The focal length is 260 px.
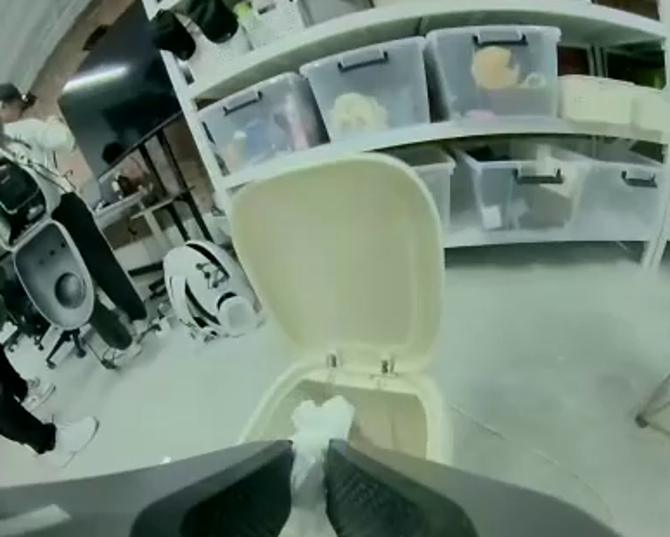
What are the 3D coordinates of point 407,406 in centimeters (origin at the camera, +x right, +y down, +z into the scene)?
(8.7, 15.7, 27.2)

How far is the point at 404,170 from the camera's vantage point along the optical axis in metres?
0.167

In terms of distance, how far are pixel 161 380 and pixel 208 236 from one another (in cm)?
113.8

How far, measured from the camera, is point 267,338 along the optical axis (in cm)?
103.6

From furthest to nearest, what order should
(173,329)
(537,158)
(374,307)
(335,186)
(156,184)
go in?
(156,184) → (173,329) → (537,158) → (374,307) → (335,186)

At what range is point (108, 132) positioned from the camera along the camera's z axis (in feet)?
4.173

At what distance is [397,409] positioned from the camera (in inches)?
11.18

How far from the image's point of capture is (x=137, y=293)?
4.379ft

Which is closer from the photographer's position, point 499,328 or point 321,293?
point 321,293

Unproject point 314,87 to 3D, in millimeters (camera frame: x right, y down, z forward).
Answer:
(-64, -653, 872)

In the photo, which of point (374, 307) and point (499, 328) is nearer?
point (374, 307)

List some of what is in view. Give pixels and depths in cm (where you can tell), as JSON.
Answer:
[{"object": "crumpled white tissue", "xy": [312, 454]}, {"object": "open bin", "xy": [421, 416], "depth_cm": 25.2}]

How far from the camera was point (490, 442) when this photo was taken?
1.611ft

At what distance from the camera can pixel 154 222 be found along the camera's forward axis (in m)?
2.062

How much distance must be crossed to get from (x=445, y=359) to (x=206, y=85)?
135.0 cm

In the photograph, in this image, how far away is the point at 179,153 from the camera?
174.3 centimetres

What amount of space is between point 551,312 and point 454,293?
1.222 ft

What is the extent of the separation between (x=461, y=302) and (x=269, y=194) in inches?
37.21
